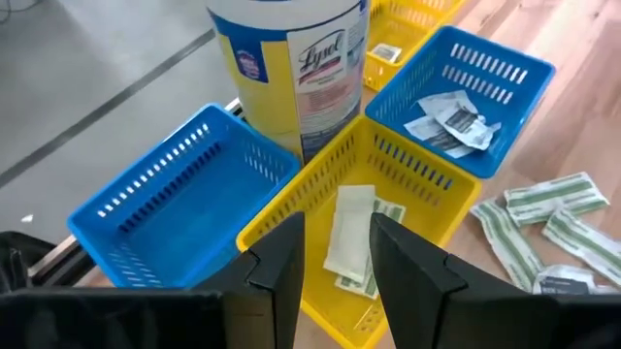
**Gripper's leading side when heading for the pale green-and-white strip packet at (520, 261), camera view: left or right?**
right

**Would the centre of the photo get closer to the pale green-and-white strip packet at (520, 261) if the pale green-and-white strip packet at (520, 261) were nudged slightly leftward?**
yes

